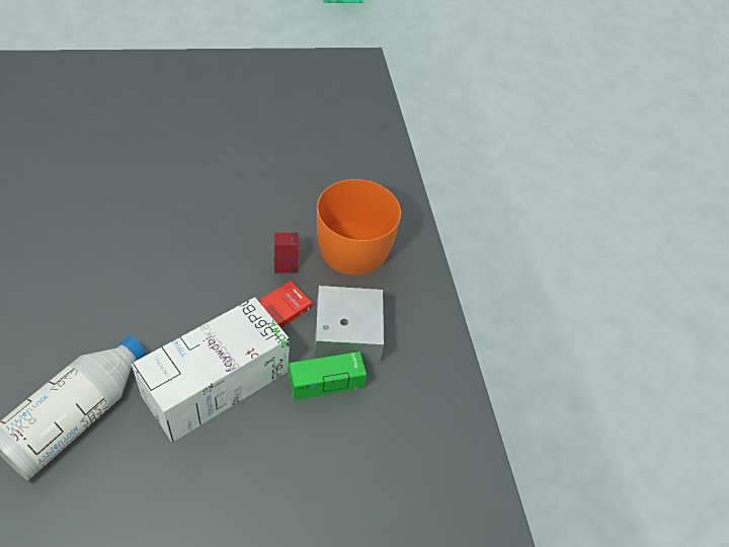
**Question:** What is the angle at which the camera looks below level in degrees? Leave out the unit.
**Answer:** 52

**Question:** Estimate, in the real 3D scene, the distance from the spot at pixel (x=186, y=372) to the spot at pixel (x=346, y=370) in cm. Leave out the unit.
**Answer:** 18

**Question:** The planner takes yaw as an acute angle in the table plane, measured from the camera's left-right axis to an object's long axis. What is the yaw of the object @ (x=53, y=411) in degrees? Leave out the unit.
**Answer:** 54

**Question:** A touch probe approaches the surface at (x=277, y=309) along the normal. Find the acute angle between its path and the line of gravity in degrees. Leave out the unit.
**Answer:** 0

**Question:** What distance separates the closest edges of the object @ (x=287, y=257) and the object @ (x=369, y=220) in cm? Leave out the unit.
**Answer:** 3

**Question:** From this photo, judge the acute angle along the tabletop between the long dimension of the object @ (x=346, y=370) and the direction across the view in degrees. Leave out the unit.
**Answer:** 14

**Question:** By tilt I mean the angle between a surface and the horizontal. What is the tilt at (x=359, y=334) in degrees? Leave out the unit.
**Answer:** 0

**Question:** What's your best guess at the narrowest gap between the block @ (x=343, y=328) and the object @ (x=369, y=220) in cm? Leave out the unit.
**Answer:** 5

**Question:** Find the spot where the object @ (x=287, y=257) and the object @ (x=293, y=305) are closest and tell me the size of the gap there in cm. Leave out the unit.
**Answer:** 2

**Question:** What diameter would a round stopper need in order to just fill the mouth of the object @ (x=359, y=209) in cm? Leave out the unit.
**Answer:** 11

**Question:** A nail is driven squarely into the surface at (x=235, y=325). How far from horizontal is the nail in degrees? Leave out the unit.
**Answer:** 90

